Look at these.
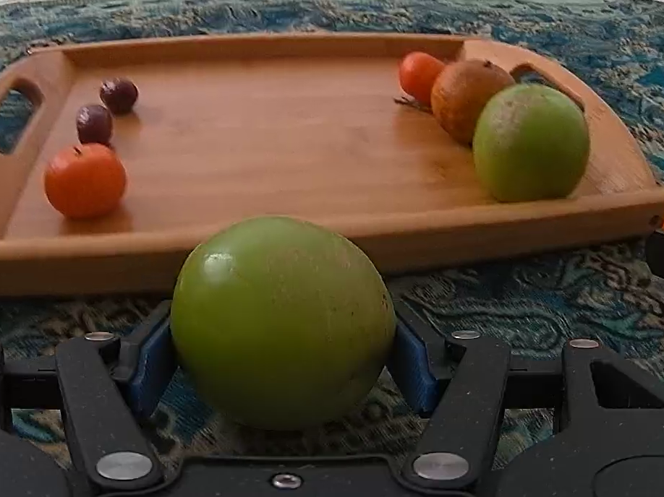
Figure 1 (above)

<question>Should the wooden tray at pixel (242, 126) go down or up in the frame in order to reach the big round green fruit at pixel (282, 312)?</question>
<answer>Down.</answer>
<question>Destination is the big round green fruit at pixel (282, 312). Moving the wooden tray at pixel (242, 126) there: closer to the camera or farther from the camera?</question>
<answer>Closer.</answer>
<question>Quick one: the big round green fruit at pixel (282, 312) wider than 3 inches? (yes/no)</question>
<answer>No.</answer>
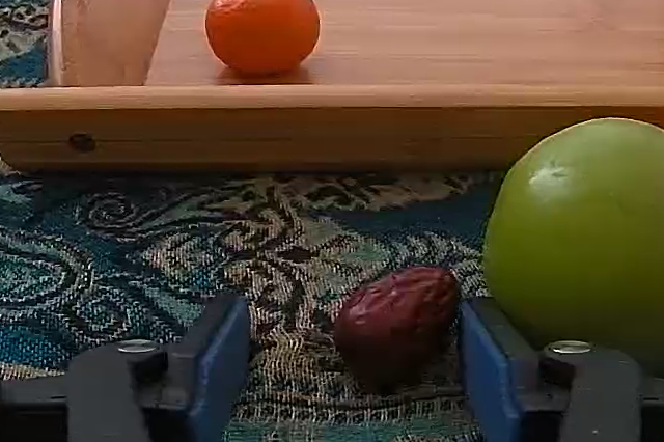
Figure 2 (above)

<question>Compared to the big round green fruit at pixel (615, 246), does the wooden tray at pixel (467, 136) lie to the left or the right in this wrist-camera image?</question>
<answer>Left.</answer>
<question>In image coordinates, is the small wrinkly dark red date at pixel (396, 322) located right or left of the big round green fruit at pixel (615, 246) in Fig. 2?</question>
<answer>Left.</answer>
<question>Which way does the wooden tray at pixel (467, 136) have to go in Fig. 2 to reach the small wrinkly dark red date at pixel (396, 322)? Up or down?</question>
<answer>Down.</answer>
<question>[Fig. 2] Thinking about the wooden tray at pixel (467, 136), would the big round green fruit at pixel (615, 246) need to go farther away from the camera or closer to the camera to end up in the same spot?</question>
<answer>Farther.</answer>
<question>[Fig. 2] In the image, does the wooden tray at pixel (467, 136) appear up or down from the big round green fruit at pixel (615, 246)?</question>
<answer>Up.</answer>
